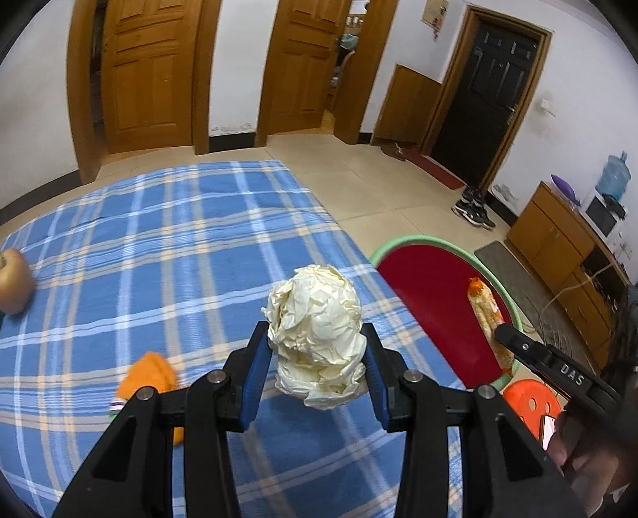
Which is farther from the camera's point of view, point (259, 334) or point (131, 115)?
point (131, 115)

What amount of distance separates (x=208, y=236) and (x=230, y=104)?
5.259 ft

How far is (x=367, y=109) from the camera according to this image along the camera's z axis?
1.97 meters

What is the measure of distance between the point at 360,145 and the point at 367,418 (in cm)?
241.2

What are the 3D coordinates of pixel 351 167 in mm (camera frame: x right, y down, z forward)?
(245, -685, 1784)

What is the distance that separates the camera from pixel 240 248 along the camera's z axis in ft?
0.82

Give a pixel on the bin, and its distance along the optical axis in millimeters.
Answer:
(428, 288), 406 millimeters

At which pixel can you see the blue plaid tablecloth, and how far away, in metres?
(158, 239), 0.231 metres

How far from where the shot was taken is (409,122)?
7.381ft

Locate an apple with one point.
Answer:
(11, 286)

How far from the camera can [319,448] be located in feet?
0.45

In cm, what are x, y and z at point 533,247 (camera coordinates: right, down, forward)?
(152.2, -9.2, 130.2)

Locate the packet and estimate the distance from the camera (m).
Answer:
[487, 317], 0.188 m

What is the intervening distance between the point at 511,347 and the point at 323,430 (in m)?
0.17

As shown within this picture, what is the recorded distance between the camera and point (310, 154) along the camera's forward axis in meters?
1.80

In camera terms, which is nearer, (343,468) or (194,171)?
(343,468)

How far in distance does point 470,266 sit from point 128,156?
215.8cm

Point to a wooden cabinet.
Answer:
(559, 235)

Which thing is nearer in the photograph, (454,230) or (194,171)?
(194,171)

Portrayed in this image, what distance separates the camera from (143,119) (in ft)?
4.35

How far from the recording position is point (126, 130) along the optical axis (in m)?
1.32

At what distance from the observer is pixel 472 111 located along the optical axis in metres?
1.94
